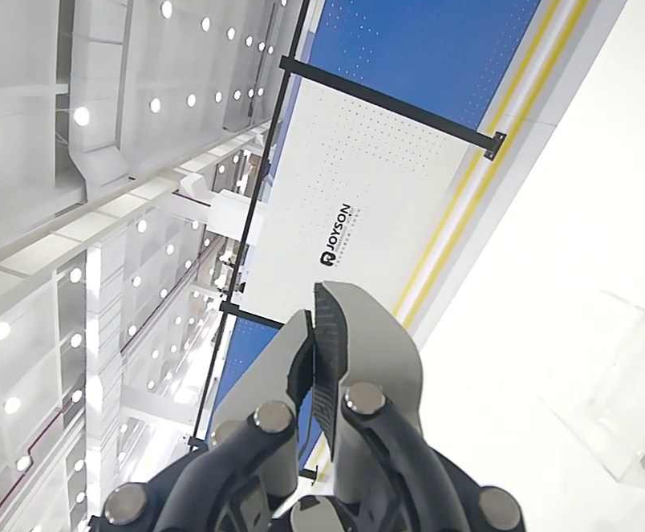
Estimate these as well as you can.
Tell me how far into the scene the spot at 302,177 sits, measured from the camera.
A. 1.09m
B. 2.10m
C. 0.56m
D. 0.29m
B.
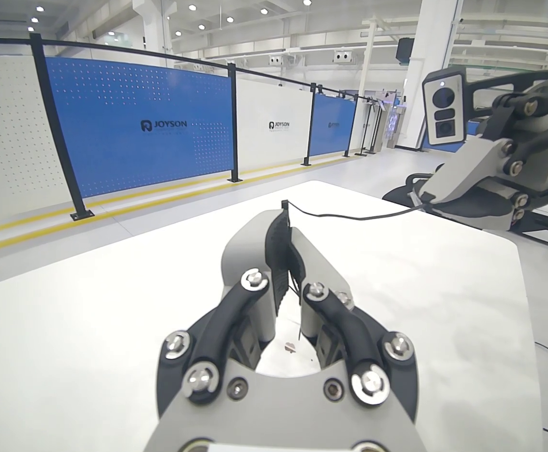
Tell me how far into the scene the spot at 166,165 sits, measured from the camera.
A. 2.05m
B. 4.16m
A.
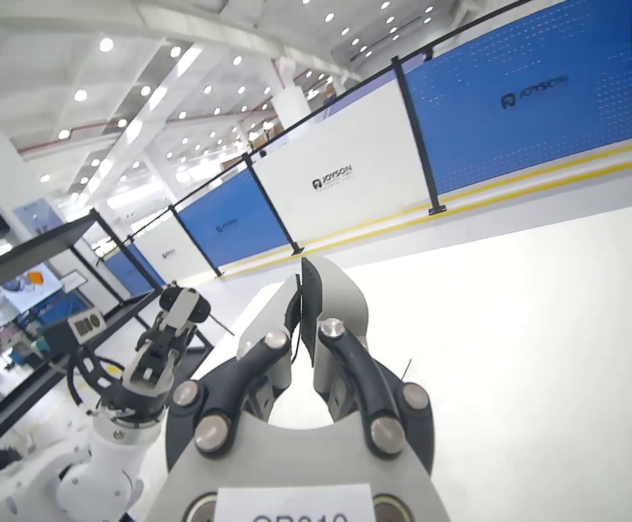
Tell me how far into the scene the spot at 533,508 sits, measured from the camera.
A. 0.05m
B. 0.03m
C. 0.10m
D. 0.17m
D.
